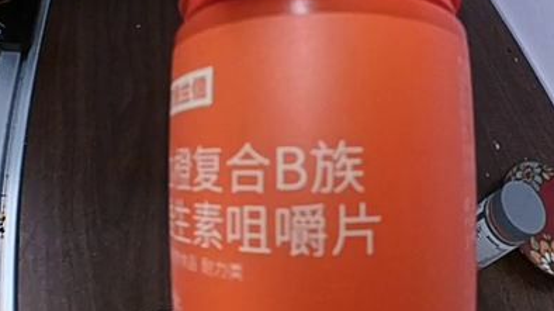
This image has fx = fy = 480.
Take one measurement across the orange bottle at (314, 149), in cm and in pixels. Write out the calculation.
True span ≈ 4.5 cm
Edges: (170, 149), (473, 149)
Span in the image = 473 - 170 = 303 px
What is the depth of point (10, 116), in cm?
36.4
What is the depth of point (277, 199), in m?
0.056
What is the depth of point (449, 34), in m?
0.067
